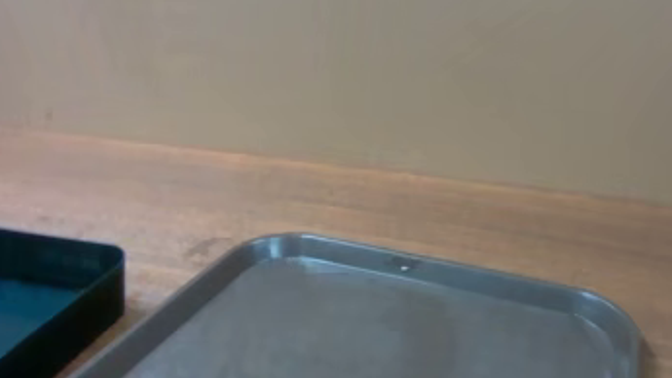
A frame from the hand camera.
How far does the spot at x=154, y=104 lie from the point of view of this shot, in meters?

0.740 meters

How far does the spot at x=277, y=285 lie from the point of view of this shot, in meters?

0.470 meters

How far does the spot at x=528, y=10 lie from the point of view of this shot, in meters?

0.541 meters

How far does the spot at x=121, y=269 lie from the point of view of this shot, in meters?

0.436 meters

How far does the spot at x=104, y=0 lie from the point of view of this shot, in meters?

0.704 meters

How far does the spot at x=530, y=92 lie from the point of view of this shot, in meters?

0.572 meters

